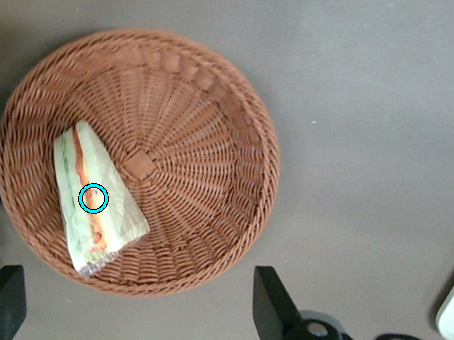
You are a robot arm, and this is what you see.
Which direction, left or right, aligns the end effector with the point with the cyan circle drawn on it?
left

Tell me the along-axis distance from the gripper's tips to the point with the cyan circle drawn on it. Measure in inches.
around 8.1 in

